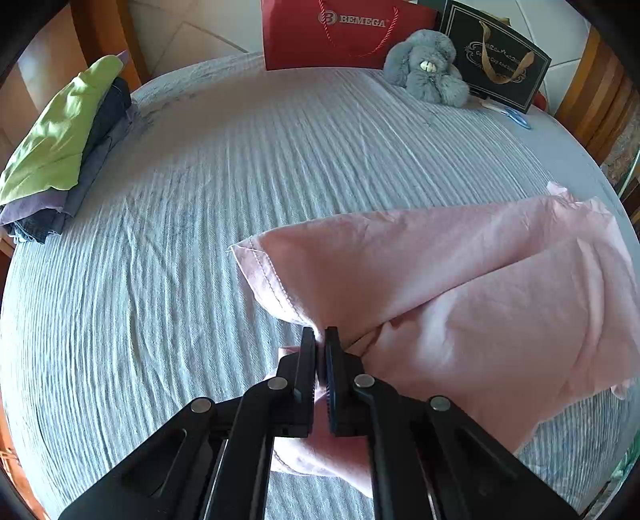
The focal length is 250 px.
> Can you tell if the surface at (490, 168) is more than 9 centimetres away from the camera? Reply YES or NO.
YES
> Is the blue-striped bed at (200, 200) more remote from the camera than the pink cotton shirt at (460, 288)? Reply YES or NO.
YES
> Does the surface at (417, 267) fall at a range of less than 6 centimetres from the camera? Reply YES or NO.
NO
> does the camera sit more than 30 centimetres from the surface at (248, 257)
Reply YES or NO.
NO
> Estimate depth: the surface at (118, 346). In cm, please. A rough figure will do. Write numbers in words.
twelve centimetres
